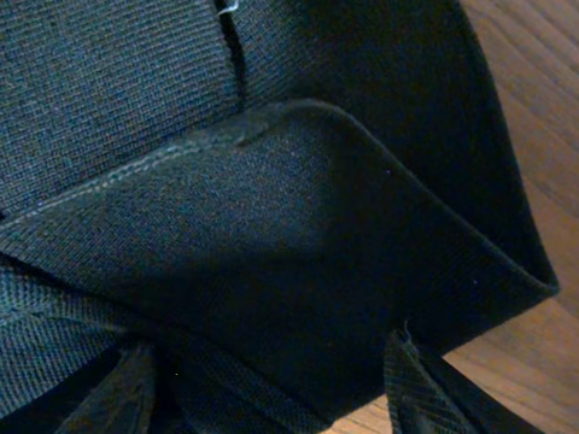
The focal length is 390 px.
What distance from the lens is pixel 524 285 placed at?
11.1 cm

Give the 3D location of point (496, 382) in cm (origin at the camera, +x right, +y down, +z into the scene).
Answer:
(6.5, 5.2, 12.5)

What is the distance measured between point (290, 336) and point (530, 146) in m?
0.09

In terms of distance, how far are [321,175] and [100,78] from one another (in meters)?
0.06

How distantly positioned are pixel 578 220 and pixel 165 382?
0.13 m

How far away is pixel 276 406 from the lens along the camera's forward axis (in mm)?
101

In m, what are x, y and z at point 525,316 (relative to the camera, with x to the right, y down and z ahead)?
(0.074, 0.031, 0.125)

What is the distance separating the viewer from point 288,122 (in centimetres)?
9.4

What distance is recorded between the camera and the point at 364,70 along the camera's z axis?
4.00 inches

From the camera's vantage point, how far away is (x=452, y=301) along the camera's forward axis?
10.9cm

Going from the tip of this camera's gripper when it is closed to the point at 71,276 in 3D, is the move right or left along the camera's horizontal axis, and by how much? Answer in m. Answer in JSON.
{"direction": "left", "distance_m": 0.044}

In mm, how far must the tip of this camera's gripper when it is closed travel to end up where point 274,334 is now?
7

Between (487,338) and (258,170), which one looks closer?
(258,170)

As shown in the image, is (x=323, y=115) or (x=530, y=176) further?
(x=530, y=176)

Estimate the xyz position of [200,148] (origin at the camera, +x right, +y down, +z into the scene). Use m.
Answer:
(-0.020, -0.015, 0.088)

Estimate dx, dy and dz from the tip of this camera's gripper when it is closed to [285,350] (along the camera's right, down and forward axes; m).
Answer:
(0.003, 0.000, 0.007)

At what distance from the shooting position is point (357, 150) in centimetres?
10.0

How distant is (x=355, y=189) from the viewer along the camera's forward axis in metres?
0.10

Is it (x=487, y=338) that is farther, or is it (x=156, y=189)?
(x=487, y=338)

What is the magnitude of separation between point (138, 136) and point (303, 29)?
48 mm

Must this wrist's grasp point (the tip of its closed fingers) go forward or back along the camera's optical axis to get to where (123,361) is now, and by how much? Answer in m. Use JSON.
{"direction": "back", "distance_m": 0.021}

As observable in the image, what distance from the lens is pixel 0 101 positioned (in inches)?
3.17

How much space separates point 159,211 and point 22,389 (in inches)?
2.00

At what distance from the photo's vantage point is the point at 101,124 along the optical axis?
0.283 ft

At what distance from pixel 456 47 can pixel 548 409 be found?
0.12 meters
